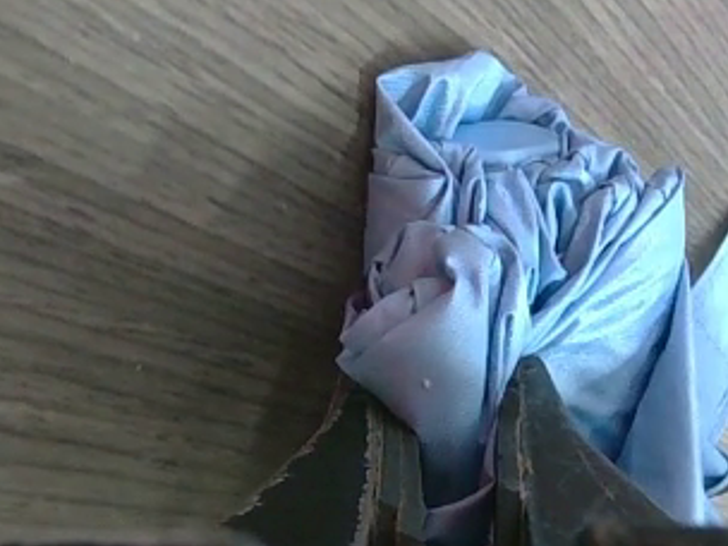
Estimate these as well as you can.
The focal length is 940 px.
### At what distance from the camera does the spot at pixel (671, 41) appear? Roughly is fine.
about 199 mm

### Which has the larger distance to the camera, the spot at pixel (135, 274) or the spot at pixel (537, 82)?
the spot at pixel (537, 82)

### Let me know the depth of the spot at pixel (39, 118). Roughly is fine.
about 111 mm

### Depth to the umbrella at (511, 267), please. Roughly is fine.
about 129 mm

